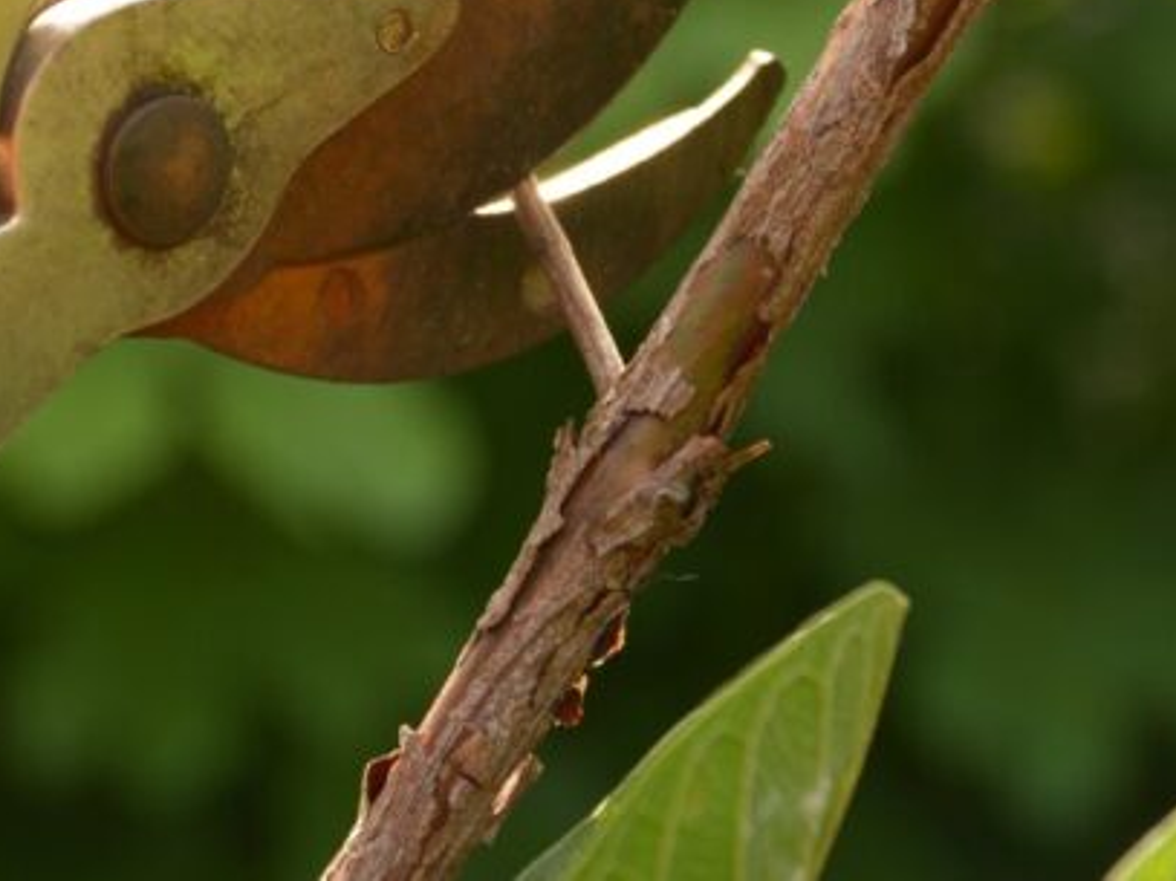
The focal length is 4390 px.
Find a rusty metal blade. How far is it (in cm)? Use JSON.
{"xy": [489, 261], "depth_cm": 38.9}
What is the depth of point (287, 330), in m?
0.382
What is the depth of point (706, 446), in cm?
34.4
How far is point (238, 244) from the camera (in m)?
0.367
